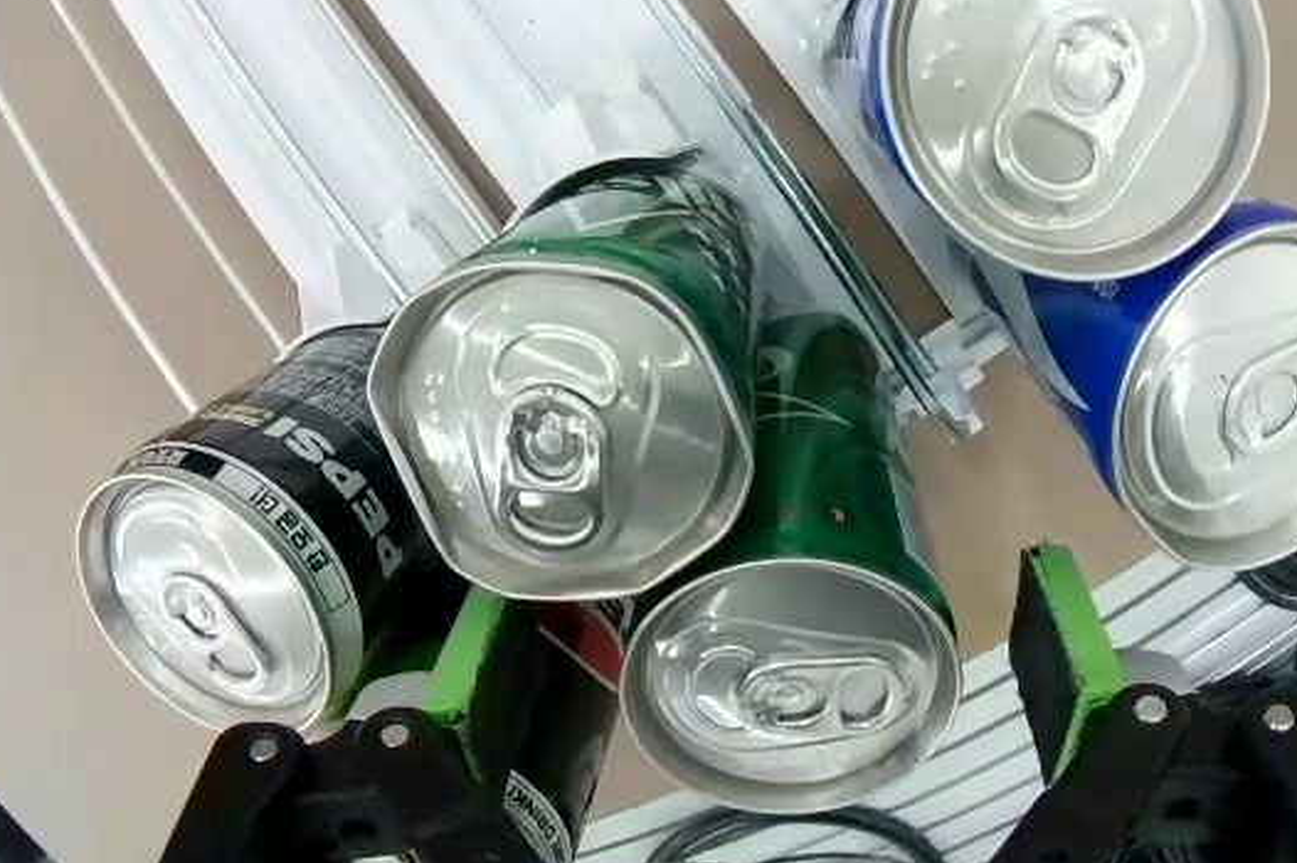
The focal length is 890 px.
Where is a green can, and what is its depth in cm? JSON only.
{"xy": [565, 383], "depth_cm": 11.4}
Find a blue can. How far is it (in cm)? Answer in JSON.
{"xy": [1226, 380], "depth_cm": 10.1}
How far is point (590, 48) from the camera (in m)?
0.234
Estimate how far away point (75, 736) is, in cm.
37.4
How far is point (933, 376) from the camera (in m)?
0.247
